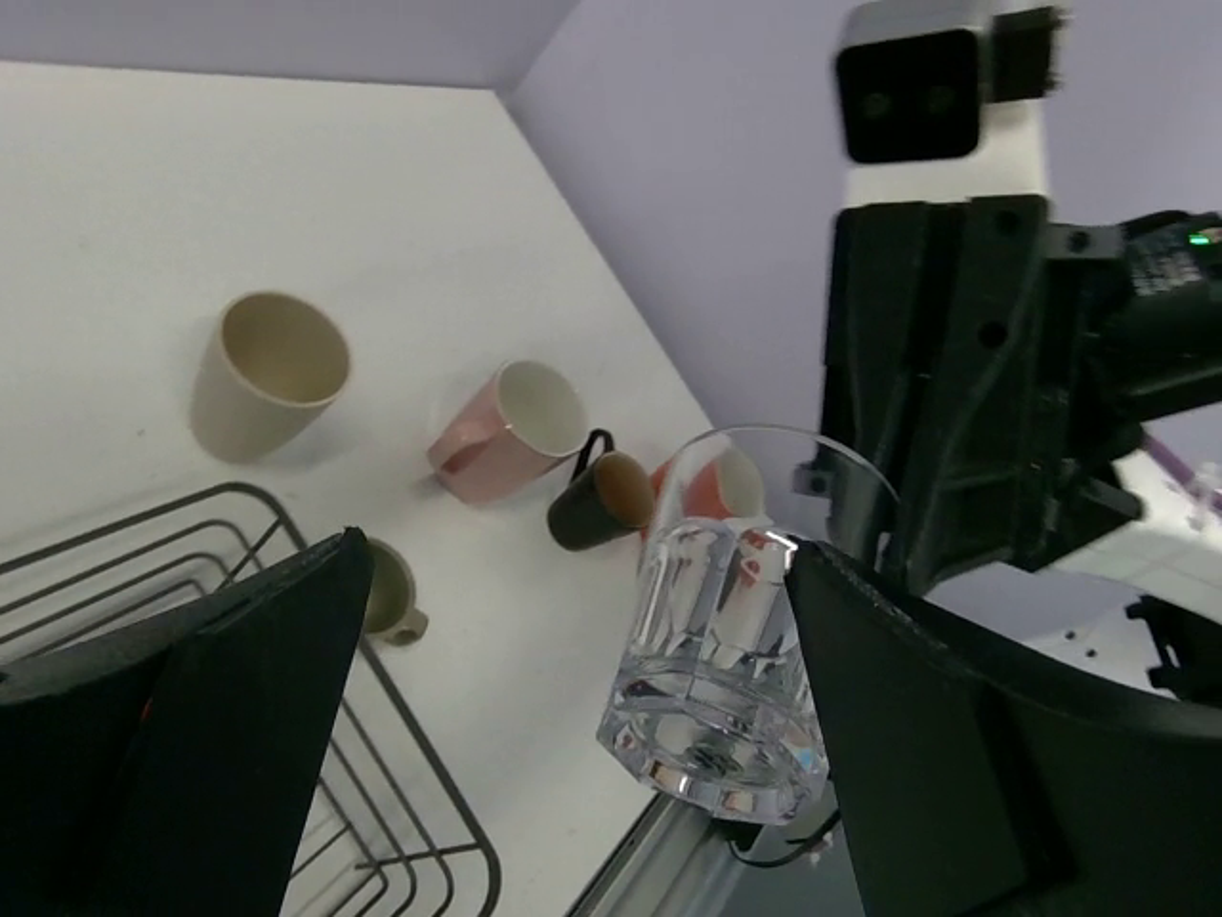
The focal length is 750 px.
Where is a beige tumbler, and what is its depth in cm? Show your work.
Pixel: (273, 371)
Opposite edges: (233, 462), (303, 303)
Size in pixels = √((303 − 233)² + (462 − 303)²) = 174 px
True size ≈ 11.5 cm
Depth = focal length × true size ÷ size in pixels = 750 × 11.5 ÷ 174 = 49.6 cm
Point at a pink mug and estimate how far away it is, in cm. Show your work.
Pixel: (524, 421)
Opposite edges: (455, 493), (567, 381)
Size in pixels = √((567 − 455)² + (493 − 381)²) = 158 px
True size ≈ 12.4 cm
Depth = focal length × true size ÷ size in pixels = 750 × 12.4 ÷ 158 = 58.9 cm
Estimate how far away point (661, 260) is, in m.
0.90
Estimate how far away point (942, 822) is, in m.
0.08
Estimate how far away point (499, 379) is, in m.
0.53
